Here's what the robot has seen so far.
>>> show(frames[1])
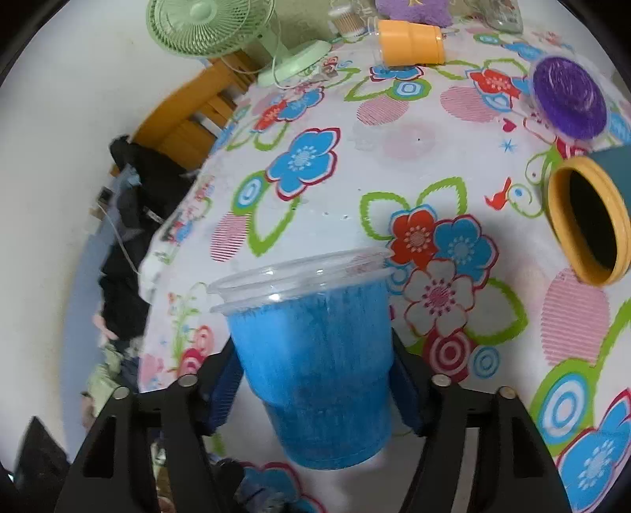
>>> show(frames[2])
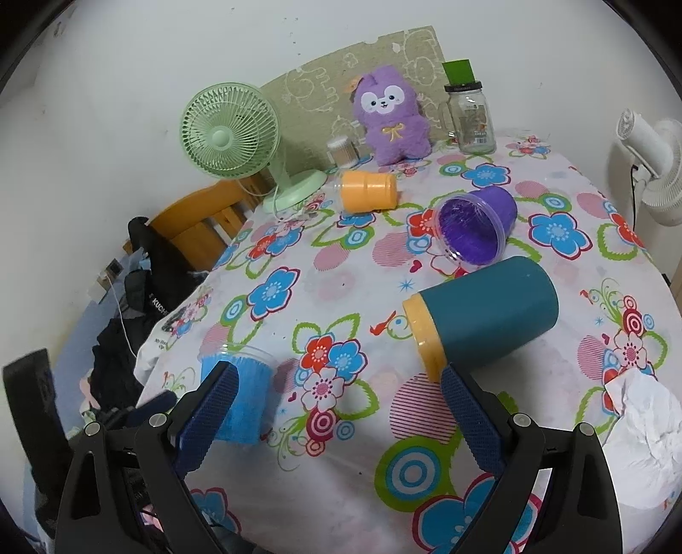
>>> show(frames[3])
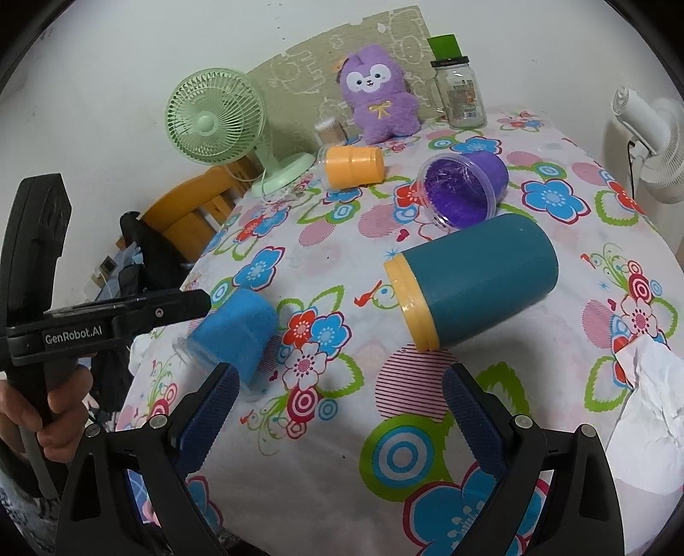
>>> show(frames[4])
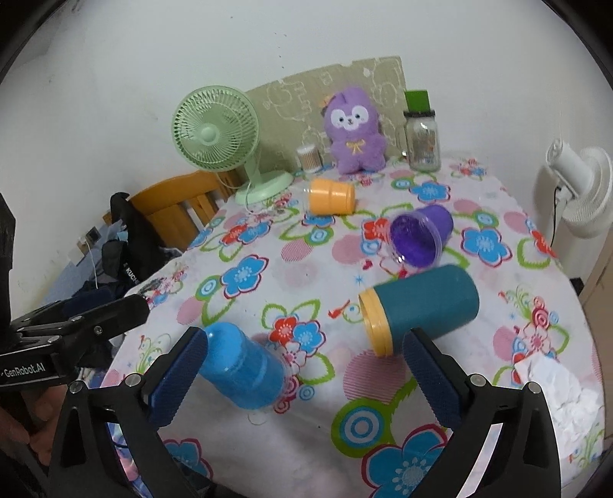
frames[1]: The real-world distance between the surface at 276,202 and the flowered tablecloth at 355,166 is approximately 78mm.
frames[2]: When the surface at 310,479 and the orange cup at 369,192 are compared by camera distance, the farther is the orange cup at 369,192.
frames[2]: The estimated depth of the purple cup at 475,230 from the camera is 254mm.
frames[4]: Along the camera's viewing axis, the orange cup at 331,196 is 380mm out.
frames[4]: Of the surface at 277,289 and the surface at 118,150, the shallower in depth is the surface at 277,289.
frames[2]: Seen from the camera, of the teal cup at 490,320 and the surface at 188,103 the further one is the surface at 188,103.
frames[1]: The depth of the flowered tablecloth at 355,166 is 182mm.
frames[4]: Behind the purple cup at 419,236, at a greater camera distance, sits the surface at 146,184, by 510mm.
